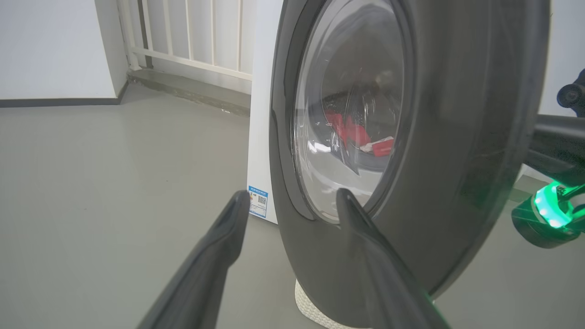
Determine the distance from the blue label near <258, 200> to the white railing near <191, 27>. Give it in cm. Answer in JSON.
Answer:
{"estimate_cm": 112.6}
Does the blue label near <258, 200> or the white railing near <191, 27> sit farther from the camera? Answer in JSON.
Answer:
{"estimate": "white railing"}
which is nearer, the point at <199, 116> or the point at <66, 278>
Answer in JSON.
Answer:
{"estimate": "point at <66, 278>"}
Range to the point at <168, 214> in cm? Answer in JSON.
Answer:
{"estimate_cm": 67.2}
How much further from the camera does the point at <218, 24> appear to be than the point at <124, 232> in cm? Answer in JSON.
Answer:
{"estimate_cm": 55.5}
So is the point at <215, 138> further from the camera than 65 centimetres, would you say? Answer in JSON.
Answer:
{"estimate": true}
